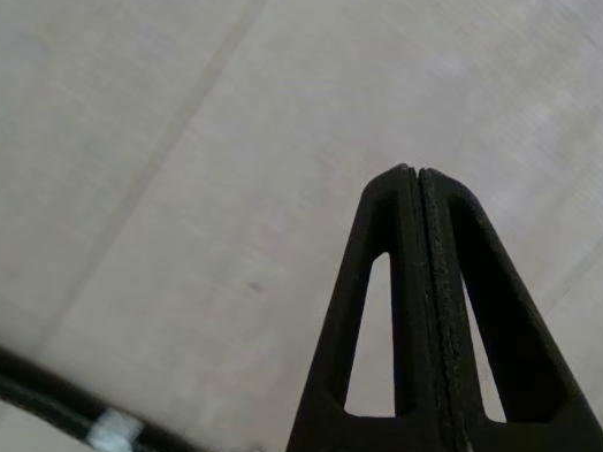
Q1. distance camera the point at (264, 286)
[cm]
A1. It's about 37.9 centimeters away.

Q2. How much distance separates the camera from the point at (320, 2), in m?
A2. Approximately 0.314 meters.

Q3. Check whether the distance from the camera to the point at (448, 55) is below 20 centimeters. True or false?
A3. false

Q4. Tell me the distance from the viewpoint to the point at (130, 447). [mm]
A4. 401 millimeters from the camera.

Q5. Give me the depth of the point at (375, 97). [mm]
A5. Its depth is about 333 millimeters.

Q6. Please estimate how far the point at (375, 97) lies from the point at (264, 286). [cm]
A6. 11.2 centimeters or so.

